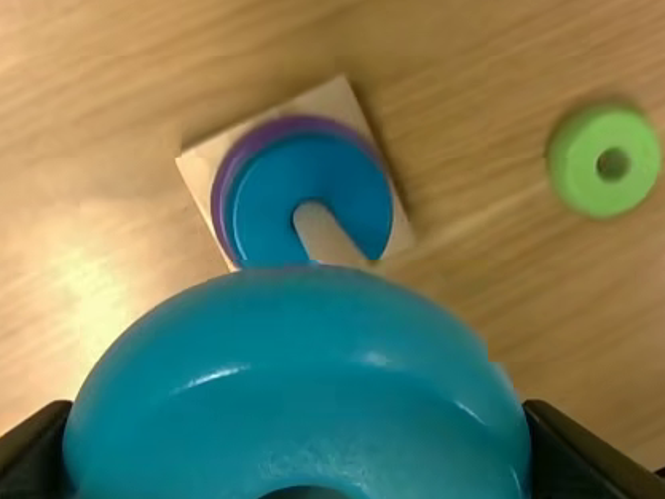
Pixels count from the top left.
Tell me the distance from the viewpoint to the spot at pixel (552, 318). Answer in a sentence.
The camera is 34.0 centimetres from the spot at pixel (552, 318).
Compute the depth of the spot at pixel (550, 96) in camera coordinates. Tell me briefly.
Close to 31.1 centimetres.
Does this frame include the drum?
Nope.
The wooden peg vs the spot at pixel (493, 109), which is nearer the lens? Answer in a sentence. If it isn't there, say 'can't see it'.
The wooden peg is nearer the lens.
